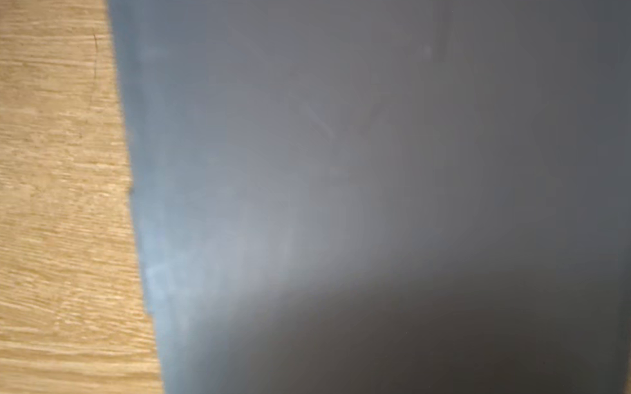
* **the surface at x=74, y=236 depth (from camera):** 178 mm
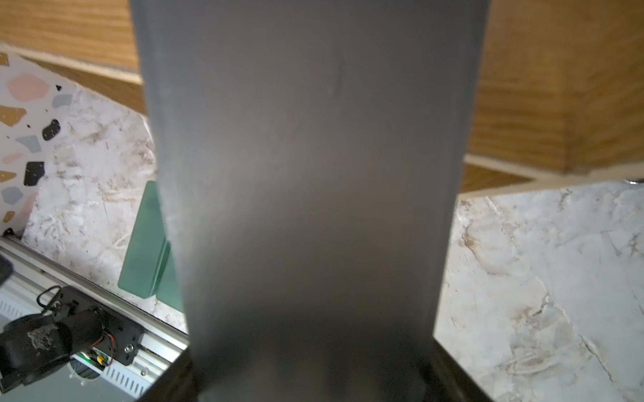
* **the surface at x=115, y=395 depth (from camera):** 458 mm
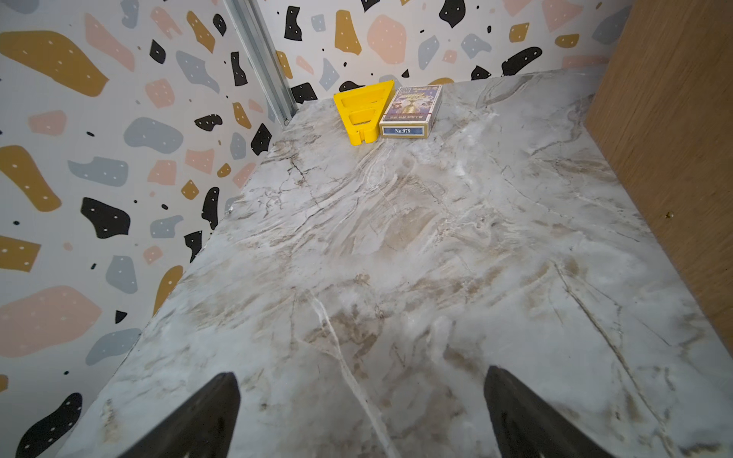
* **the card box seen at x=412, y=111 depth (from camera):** 318 mm
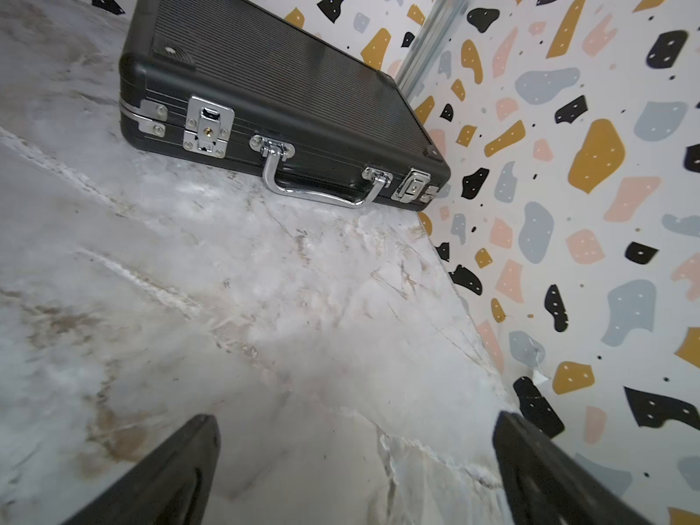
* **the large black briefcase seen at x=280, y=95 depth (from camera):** 236 mm
